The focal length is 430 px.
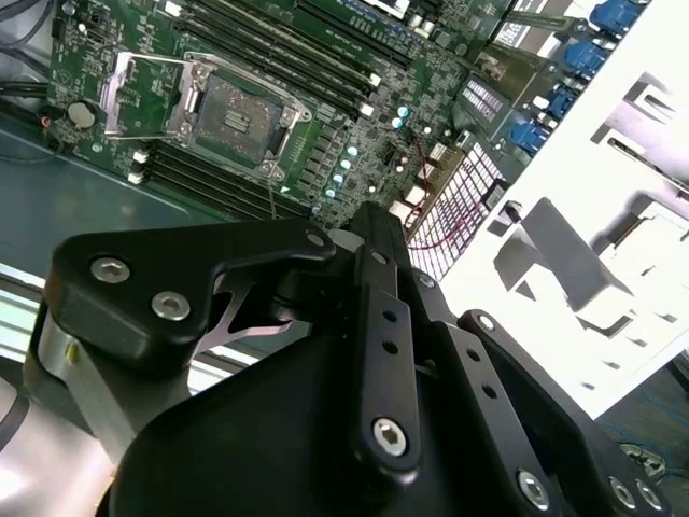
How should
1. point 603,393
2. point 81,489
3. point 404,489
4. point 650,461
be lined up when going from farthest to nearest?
point 650,461 > point 603,393 > point 81,489 > point 404,489

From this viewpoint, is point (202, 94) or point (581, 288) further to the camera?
point (202, 94)

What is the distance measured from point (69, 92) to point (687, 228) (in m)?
0.533

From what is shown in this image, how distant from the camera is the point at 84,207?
1.048 ft

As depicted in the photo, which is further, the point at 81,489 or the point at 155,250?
the point at 81,489

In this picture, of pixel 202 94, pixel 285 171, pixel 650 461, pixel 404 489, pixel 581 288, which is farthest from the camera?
pixel 650 461

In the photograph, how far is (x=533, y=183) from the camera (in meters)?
0.199

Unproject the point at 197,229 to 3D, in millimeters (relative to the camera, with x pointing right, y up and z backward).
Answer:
(-32, 6, -94)

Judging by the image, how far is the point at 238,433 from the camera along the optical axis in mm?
61

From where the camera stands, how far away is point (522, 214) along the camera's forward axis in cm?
20.8

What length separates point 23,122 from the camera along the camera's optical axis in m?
0.360

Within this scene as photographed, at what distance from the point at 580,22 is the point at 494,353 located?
18.1cm

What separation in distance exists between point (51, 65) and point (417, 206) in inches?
11.86

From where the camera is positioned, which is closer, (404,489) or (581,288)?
(404,489)

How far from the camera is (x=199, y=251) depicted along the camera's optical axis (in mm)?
88

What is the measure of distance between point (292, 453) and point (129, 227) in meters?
0.310

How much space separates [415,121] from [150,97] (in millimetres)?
208

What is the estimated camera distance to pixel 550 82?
0.213 metres

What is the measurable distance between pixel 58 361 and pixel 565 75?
0.778ft

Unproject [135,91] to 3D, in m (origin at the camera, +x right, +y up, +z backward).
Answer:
(-0.161, 0.129, -0.329)

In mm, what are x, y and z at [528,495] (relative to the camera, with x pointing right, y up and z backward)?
(27, -35, -62)

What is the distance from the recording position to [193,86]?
31.9cm

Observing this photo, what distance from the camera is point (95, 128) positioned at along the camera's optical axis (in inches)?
13.62
